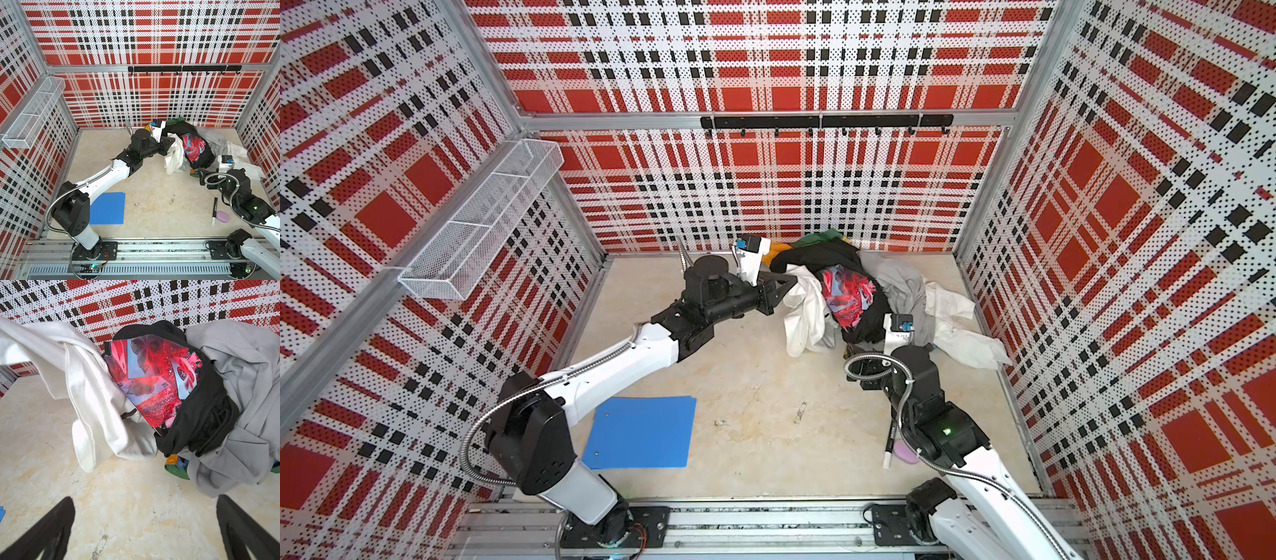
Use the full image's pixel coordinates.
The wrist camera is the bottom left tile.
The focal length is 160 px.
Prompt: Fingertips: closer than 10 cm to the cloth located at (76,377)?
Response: nope

